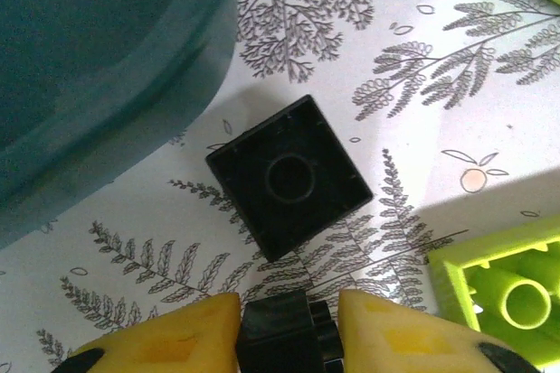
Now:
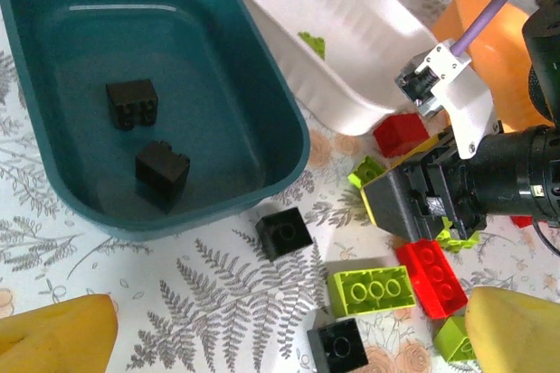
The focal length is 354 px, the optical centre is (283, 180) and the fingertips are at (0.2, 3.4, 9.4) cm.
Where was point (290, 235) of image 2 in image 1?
[301, 185]
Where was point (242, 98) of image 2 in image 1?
out of view
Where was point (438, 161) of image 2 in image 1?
out of view
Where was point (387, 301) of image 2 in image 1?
out of view
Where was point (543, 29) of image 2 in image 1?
out of view
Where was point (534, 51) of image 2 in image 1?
out of view
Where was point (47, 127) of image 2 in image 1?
out of view
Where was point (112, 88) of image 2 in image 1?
out of view
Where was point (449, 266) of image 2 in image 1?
out of view
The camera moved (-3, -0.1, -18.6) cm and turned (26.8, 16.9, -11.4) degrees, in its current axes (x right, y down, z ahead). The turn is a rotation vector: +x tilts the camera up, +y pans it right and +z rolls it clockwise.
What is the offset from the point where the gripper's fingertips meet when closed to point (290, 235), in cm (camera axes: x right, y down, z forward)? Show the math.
In image 1: (301, 185)
Lens distortion: small
Corrected for the turn = (301, 185) rotated by (-26.8, -16.9, 11.4) degrees = (168, 361)
Disparity in y = 361 - 235 = 126 px
Pixels from centre = 361 - 180 = 181 px
Depth = (focal length * move down - pixels from centre * move ahead) / disparity = (354 * (-0.1) - 181 * (-18.6)) / 126 = (-35.4 - (-3366.6)) / 126 = 3331.2 / 126 = 26.4 cm
Right of the camera = (x - centre x) * depth / focal length = (290 - 283) * 26.4 / 354 = 0.5 cm
Down from the camera = (y - centre y) * depth / focal length = (235 - 180) * 26.4 / 354 = 4.1 cm
Offset = (right, down, depth) - fingertips = (0.5, 4.1, 26.4) - (0.2, 3.4, 9.4) = (0.3, 0.7, 17.0) cm
Would closing now pinch that exact spot? no
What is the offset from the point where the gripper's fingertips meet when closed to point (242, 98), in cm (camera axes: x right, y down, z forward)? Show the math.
In image 1: out of view, so can't triangulate
Depth by eye ~ 31.3 cm
Right of the camera = (x - centre x) * depth / focal length = (242 - 283) * 31.3 / 354 = -3.6 cm
Down from the camera = (y - centre y) * depth / focal length = (98 - 180) * 31.3 / 354 = -7.3 cm
Offset = (right, down, depth) - fingertips = (-3.6, -7.3, 31.3) - (0.2, 3.4, 9.4) = (-3.8, -10.7, 21.9) cm
Would closing now pinch that exact spot? no
